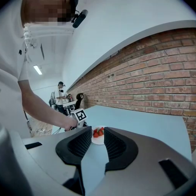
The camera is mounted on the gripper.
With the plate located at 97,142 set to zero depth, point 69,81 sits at 175cm.
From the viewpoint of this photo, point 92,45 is 63cm away.
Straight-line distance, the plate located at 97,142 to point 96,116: 35cm.
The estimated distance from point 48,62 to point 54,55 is 62cm.
